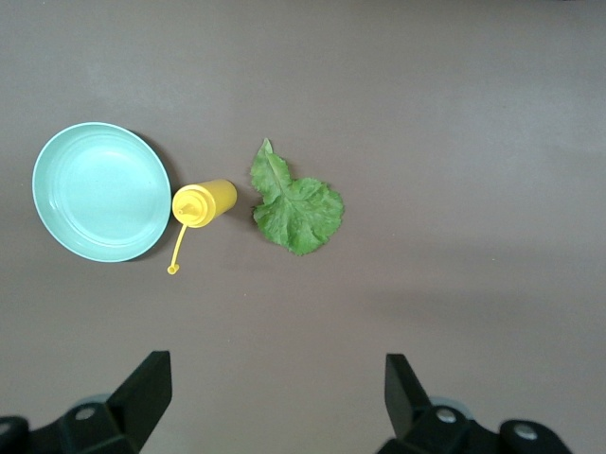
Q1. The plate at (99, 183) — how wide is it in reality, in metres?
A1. ~0.198 metres

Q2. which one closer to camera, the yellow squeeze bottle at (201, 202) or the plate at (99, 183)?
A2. the yellow squeeze bottle

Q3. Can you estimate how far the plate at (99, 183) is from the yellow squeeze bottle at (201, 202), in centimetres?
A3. ~23.9 centimetres

